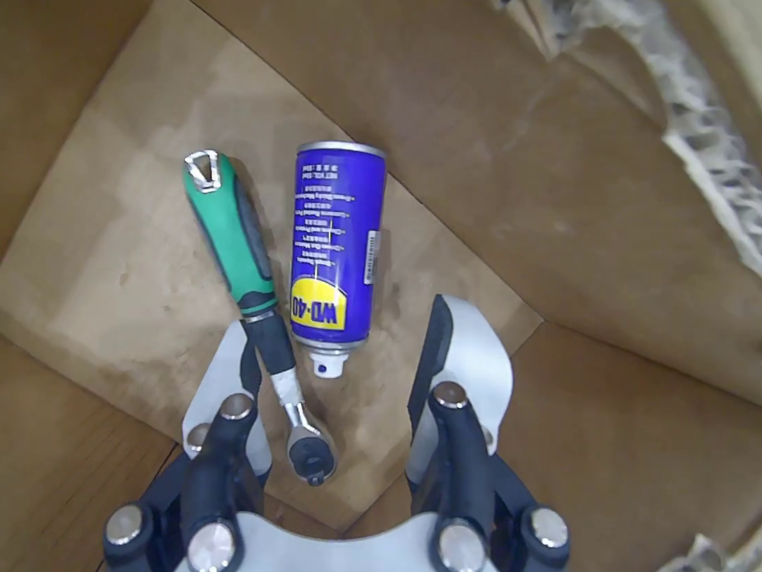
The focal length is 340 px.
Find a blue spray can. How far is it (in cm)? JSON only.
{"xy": [333, 245], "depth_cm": 15.1}
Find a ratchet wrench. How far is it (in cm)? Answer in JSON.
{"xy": [230, 231], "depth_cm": 16.6}
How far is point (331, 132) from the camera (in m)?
0.179
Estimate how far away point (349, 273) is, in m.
0.155
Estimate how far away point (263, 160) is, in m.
0.181
